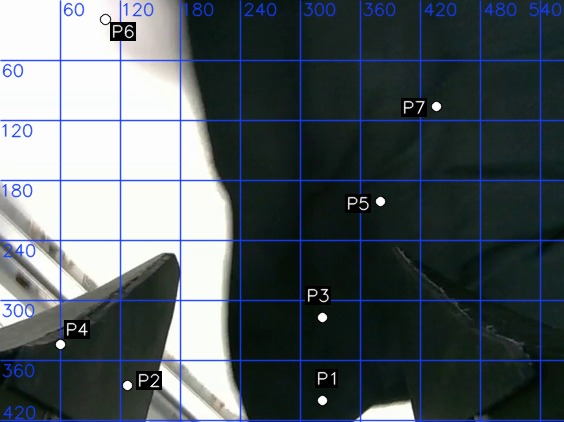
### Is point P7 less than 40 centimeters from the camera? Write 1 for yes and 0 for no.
1

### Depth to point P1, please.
Approx. 20.4 centimeters.

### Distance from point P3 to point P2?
Approx. 10.9 centimeters.

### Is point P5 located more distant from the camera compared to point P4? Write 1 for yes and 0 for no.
1

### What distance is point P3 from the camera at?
Approx. 20.1 centimeters.

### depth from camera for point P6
Approx. 18.6 centimeters.

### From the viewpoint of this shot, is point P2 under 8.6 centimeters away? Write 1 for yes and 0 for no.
0

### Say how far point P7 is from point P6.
Approx. 14.6 centimeters.

